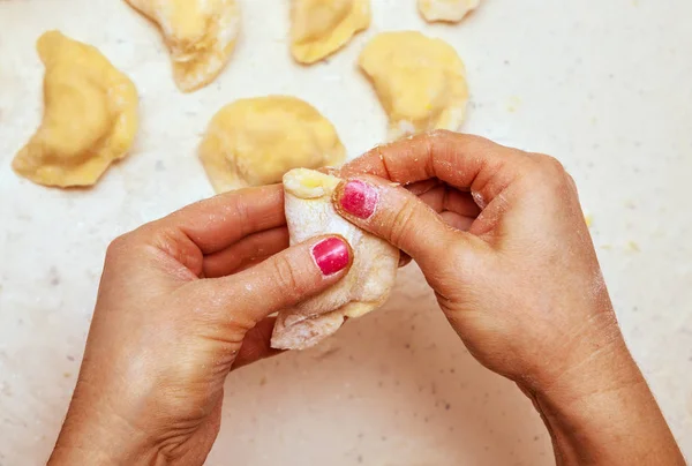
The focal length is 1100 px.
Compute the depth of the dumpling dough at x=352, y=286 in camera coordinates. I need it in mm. about 434 mm
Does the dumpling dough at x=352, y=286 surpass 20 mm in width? yes
